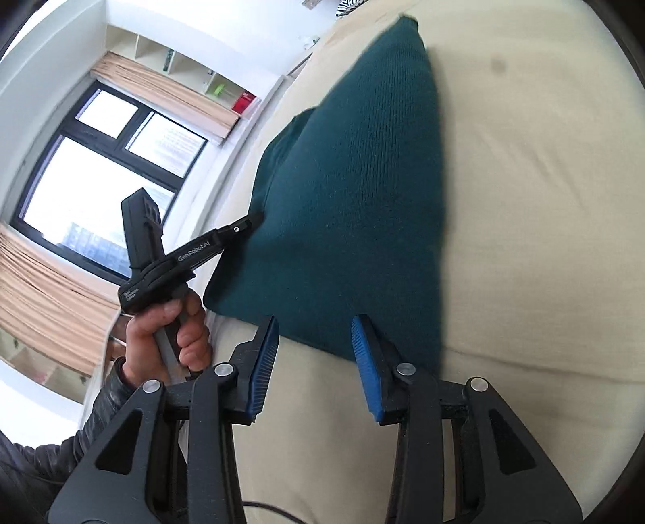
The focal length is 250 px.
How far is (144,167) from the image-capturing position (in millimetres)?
1941

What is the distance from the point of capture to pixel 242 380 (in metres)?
0.075

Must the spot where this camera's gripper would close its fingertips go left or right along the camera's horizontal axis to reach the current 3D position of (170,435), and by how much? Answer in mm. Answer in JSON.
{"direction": "left", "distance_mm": 48}

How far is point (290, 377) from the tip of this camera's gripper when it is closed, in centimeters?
4.9

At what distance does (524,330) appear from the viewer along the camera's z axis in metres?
0.066

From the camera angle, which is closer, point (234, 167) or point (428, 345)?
point (428, 345)

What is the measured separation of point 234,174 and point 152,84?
72.98 inches

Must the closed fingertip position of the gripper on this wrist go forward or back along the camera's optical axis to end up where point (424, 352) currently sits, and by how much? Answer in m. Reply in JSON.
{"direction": "back", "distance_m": 0.032}

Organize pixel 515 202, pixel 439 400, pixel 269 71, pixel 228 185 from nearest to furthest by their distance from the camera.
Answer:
pixel 439 400 < pixel 515 202 < pixel 228 185 < pixel 269 71

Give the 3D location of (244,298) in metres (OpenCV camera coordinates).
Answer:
(-0.068, 0.032, 0.228)

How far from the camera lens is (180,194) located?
2173 millimetres

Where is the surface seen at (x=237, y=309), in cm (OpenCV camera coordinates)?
(-7.7, 4.4, 23.1)

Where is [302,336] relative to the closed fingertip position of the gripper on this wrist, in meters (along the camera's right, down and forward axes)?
(-0.011, 0.010, 0.028)

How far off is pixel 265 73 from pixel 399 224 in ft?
7.673

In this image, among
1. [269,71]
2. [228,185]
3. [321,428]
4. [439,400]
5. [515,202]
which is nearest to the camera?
[439,400]

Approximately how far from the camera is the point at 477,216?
0.098 meters

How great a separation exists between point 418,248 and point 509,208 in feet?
0.163

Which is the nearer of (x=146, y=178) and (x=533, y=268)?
(x=533, y=268)

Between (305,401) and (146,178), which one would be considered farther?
(146,178)

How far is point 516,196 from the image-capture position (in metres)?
0.084

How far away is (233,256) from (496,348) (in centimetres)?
25.7

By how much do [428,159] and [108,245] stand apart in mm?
2553

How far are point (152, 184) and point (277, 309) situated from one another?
8.439 feet

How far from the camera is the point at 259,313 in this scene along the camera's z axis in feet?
0.656

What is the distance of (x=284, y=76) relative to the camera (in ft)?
4.775

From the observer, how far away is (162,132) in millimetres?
2004

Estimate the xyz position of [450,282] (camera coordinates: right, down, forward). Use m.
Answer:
(0.058, 0.008, 0.099)
